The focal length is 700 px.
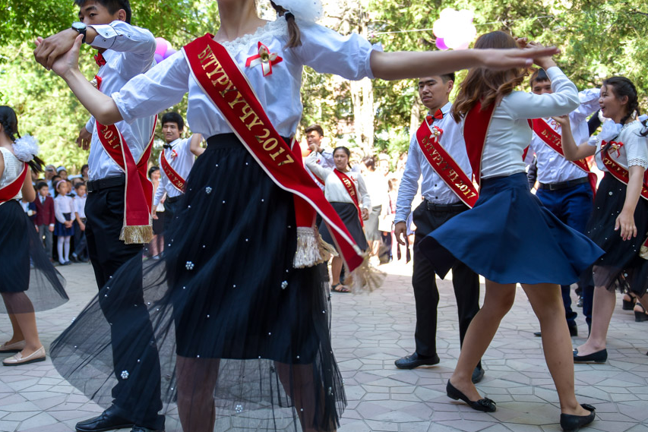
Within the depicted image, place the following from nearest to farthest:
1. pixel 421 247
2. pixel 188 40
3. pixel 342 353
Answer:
pixel 421 247
pixel 342 353
pixel 188 40

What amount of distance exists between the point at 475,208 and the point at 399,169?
36.1 feet

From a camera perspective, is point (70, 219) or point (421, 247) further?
point (70, 219)

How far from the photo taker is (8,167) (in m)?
4.71

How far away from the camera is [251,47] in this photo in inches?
85.5

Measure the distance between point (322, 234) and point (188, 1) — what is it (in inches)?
508

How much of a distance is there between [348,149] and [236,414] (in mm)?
6467

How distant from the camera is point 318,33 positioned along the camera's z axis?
85.0 inches

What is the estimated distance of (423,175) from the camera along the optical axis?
4513mm

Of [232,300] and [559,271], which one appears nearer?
[232,300]

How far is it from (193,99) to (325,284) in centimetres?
72

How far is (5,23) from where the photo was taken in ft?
41.4

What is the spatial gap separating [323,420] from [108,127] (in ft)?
6.11

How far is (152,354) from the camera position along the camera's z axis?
216 cm

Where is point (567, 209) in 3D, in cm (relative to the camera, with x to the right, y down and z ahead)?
(187, -5, 556)

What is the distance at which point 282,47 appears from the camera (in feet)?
7.12

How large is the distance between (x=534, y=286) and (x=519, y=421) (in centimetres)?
68

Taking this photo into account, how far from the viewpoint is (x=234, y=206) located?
7.08ft

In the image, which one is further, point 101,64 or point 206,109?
point 101,64

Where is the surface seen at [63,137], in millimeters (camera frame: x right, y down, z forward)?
(-9406, -2847, 24490)

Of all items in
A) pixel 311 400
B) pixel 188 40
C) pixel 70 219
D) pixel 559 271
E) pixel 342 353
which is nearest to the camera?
pixel 311 400

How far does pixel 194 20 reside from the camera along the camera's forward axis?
47.7 ft

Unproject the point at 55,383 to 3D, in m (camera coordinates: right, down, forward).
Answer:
(-1.62, 1.01, 4.14)
